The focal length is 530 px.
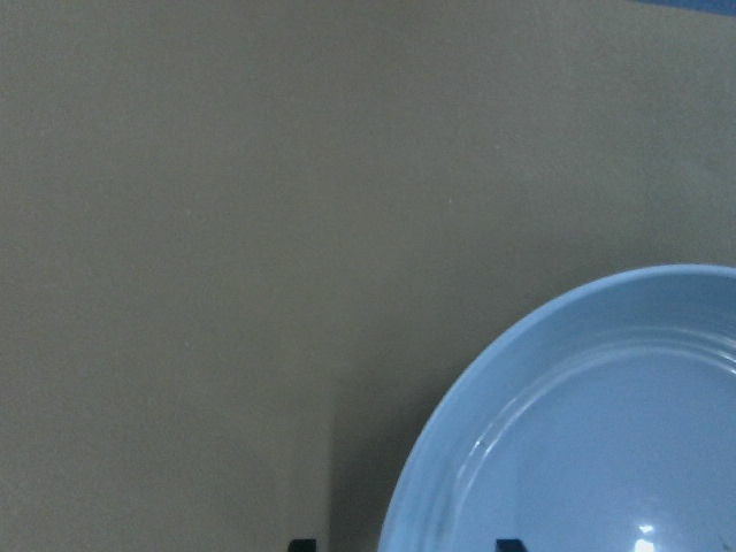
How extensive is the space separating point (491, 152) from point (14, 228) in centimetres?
15.9

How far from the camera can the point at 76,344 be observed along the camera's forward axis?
0.165 m

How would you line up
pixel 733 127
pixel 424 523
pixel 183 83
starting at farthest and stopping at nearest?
pixel 733 127 → pixel 183 83 → pixel 424 523

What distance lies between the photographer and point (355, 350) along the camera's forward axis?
6.91 inches

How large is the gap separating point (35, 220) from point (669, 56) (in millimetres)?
233

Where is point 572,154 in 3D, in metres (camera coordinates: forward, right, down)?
(0.194, 0.074, -0.045)

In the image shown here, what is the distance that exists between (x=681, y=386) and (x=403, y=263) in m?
0.105

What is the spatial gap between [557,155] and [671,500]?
0.124 metres

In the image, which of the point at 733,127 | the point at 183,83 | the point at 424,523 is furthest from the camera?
the point at 733,127

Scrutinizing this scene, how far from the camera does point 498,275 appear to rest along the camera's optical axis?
18.5cm

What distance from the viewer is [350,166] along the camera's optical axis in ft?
0.600

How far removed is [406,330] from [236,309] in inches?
2.21

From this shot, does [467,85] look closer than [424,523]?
No

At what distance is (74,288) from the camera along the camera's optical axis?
167 millimetres

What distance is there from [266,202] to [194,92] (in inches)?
1.74

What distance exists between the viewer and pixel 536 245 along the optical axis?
188 mm

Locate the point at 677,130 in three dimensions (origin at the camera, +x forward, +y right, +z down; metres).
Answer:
(0.201, 0.116, -0.056)

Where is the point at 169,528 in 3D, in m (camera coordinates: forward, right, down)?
(0.162, -0.060, 0.076)

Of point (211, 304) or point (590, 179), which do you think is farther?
point (590, 179)

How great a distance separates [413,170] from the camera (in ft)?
0.609

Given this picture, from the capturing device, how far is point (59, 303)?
0.166m

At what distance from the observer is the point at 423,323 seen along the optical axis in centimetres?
18.0

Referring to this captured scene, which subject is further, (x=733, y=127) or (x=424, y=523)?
(x=733, y=127)
